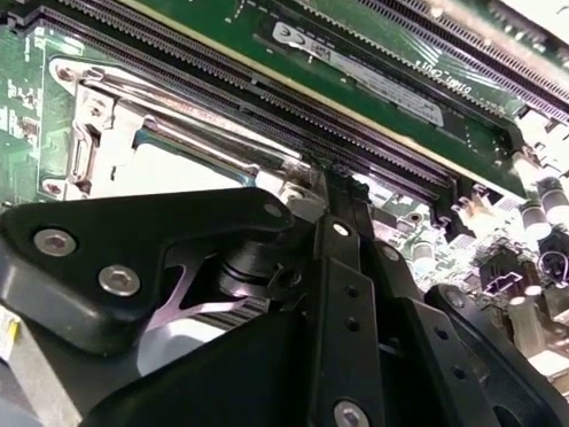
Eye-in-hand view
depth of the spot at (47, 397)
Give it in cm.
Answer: I'd say 6.8 centimetres.
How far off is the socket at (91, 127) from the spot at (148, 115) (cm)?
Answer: Roughly 2.4 centimetres.
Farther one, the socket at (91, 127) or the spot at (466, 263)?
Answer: The spot at (466, 263) lies farther out.
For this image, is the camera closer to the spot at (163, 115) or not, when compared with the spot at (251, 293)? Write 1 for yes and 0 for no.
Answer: 0
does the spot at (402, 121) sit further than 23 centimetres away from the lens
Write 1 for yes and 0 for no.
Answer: 0
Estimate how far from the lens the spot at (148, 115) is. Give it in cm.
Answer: It's about 14.5 centimetres away.
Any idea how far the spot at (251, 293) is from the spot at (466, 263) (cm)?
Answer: About 10.4 centimetres.
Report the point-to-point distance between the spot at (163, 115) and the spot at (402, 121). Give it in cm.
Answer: Somewhere around 7.7 centimetres.
